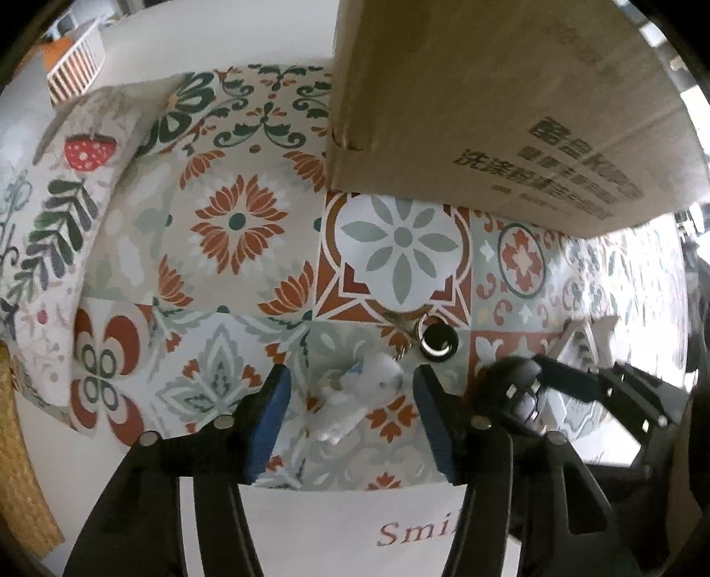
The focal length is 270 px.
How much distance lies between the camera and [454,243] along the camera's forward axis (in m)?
0.154

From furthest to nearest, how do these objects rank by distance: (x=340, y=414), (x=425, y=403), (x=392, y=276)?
(x=392, y=276), (x=340, y=414), (x=425, y=403)

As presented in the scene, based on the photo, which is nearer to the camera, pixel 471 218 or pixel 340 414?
pixel 340 414

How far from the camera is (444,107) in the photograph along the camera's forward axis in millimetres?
70

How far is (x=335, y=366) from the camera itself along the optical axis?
137 millimetres

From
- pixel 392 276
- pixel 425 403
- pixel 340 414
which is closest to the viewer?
pixel 425 403

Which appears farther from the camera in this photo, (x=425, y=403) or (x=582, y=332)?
(x=582, y=332)

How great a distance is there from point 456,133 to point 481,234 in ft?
0.294

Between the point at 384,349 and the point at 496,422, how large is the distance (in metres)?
0.070

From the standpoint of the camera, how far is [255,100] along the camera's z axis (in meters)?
0.143

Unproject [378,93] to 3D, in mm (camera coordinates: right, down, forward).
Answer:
(8, -65, 67)

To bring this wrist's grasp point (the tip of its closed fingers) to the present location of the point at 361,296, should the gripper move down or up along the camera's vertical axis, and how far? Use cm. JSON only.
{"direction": "up", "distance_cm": 3.7}

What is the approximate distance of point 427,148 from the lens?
9.5cm

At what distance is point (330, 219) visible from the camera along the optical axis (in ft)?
0.469

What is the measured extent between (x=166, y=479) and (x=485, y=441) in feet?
0.310

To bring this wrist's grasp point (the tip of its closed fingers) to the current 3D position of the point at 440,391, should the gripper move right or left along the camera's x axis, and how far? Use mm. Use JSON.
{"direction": "right", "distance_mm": 34}

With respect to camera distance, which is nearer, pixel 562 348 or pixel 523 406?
pixel 523 406

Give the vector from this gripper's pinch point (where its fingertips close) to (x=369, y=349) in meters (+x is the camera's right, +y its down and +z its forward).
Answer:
(0.010, -0.010, 0.010)

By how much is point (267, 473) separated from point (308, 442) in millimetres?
33

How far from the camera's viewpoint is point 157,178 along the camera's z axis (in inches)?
5.06

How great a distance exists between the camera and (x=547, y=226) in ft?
0.526

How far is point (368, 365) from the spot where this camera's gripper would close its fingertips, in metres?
0.012

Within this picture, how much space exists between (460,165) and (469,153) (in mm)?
11

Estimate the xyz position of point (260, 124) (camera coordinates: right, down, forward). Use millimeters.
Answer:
(-59, -115, 142)

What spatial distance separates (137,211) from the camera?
125mm

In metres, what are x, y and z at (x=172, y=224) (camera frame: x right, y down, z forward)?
(-0.104, -0.045, 0.129)

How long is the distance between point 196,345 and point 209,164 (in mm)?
108
